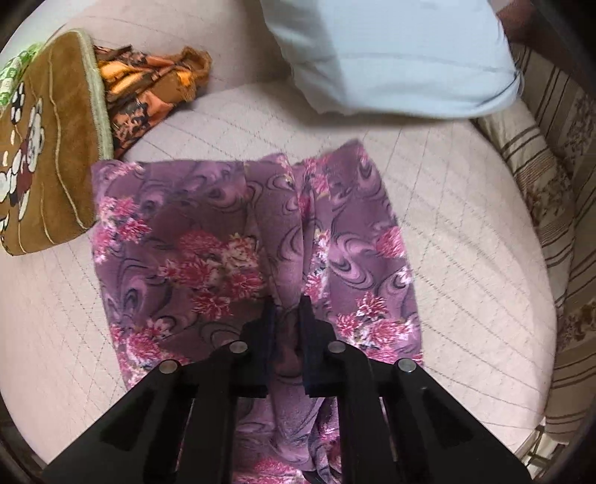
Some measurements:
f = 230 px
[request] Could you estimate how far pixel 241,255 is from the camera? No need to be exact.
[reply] 168 mm
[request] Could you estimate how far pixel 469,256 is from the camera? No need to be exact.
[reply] 201 mm
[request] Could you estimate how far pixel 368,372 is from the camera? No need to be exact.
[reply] 65 mm
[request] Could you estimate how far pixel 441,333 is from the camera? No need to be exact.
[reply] 187 mm
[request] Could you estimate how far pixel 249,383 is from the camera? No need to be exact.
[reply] 68 mm
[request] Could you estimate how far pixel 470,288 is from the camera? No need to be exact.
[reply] 194 mm
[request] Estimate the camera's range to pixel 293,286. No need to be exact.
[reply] 146 mm
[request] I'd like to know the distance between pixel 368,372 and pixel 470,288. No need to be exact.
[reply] 218 mm
